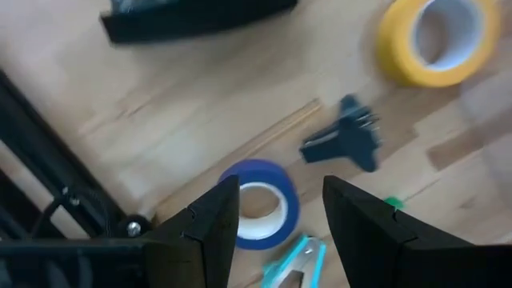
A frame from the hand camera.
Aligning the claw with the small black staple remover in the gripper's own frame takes 42 millimeters right and 3 millimeters up.
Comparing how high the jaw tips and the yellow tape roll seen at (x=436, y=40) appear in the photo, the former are lower.
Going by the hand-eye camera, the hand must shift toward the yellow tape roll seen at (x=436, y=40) up.
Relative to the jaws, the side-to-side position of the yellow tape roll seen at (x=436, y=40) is 118 millimeters right.
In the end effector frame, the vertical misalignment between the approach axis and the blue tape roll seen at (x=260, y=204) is 59 millimeters down.
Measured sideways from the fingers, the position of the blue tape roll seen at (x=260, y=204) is 9 millimeters left.
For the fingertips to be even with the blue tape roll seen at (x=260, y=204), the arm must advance 83 millimeters.
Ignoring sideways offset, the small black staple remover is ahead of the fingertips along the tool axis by 52 millimeters.
